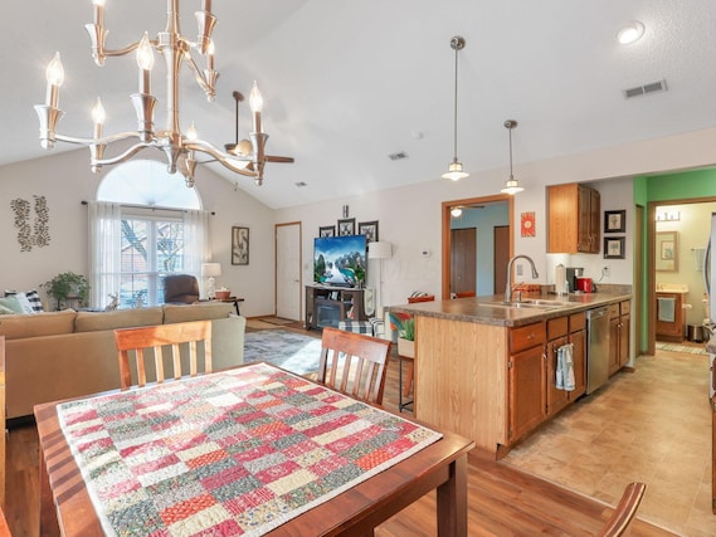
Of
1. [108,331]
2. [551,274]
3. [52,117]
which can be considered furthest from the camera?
[551,274]

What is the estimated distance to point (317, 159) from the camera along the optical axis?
6058mm

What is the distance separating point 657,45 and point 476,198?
2479 millimetres

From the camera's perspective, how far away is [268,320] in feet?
27.4

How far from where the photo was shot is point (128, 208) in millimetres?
6847

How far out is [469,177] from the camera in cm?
523

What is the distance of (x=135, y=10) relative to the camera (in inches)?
98.4

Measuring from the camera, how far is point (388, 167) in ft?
18.8

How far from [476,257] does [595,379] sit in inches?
196

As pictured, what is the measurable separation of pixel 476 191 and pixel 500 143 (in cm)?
79

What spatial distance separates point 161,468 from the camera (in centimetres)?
97

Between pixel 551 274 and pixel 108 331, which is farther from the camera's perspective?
pixel 551 274

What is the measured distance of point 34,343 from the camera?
9.76 feet

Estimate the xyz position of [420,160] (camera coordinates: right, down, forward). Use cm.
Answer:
(84, -144, 526)

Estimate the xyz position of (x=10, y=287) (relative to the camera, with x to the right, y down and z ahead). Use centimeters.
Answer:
(-510, 28, 584)

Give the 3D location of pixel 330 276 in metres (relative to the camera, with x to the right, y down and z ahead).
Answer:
(-0.50, 0.13, 7.09)

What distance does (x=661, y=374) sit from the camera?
4359mm

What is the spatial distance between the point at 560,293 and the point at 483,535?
117 inches

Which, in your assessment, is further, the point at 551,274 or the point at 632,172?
the point at 551,274

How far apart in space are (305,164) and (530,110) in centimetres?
357

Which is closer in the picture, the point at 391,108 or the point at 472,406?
the point at 472,406

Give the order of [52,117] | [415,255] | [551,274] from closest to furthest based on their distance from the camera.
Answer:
[52,117] → [551,274] → [415,255]

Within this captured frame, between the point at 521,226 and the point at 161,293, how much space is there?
612 cm
